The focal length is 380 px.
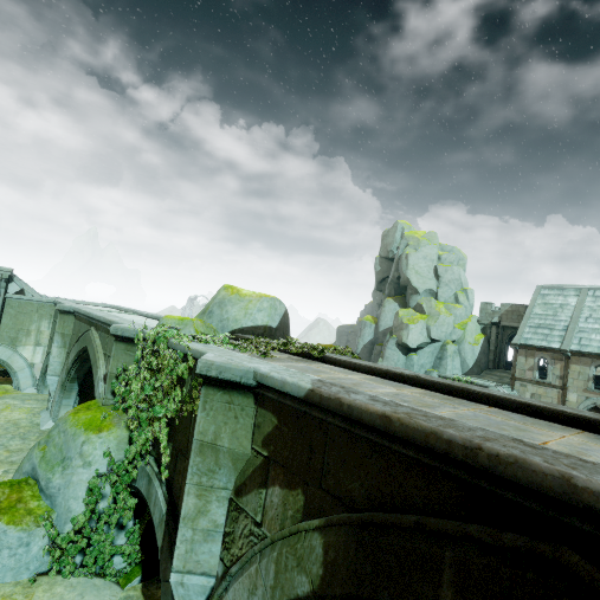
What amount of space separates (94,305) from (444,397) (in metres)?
24.9

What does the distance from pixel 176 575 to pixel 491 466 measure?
509 cm

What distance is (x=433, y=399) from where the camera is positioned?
6223mm

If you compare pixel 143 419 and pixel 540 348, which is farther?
pixel 540 348

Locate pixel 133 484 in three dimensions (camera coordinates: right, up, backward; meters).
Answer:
(-3.48, -3.88, -8.26)

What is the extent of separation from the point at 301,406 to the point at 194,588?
3.41m

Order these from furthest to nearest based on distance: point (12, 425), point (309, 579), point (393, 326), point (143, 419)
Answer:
point (393, 326), point (12, 425), point (143, 419), point (309, 579)

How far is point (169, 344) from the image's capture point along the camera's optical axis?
7935mm

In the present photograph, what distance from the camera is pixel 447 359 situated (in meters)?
36.8

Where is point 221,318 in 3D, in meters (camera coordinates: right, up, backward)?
(-2.69, -0.67, -13.44)

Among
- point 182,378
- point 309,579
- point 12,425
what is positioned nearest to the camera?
point 309,579

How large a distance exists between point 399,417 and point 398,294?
4247 centimetres

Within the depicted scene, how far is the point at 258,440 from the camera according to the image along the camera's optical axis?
5.34 m

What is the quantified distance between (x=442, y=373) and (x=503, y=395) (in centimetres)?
3304

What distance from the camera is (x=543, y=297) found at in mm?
34037

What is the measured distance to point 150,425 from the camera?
26.3 ft

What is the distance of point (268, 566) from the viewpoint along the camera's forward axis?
4.59 m

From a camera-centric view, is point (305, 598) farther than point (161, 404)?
No

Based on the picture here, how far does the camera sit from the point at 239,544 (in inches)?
209

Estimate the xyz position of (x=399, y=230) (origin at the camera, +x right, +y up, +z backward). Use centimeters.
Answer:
(1339, 930, -4977)

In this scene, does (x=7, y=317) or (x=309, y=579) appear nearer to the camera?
(x=309, y=579)

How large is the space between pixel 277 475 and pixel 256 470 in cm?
49

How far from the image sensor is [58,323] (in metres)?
17.0
